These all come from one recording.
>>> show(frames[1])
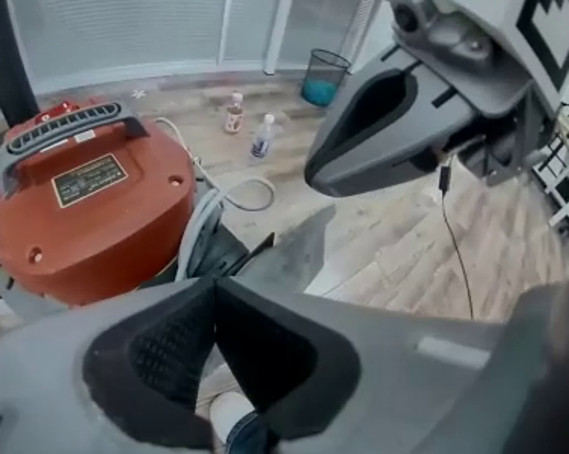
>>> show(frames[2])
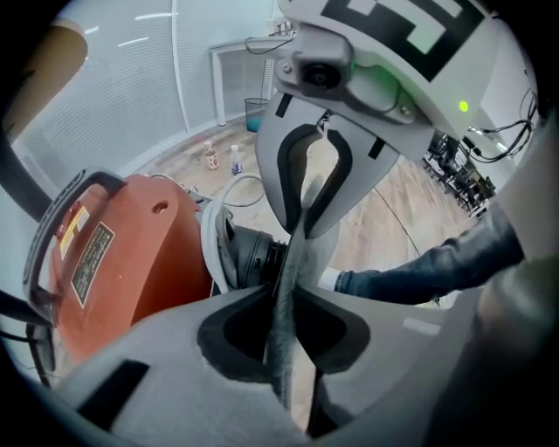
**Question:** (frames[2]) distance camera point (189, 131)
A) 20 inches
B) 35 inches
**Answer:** B

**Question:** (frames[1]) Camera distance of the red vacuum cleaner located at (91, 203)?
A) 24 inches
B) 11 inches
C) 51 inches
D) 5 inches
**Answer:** D

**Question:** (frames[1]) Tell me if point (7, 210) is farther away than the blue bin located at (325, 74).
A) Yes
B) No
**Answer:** B

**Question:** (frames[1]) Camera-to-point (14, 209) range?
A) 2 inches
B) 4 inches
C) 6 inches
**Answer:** B

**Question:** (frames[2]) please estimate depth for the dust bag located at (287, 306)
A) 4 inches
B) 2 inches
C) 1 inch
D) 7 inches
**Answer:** A

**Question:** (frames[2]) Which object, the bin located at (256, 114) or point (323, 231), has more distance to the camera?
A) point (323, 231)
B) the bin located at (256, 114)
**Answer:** B

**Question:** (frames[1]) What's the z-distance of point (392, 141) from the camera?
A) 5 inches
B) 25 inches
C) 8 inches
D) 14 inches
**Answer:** A

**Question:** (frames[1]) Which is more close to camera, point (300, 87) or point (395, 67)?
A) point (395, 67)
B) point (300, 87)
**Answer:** A

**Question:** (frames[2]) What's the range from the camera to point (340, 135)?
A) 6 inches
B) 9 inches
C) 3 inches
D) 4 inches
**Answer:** C

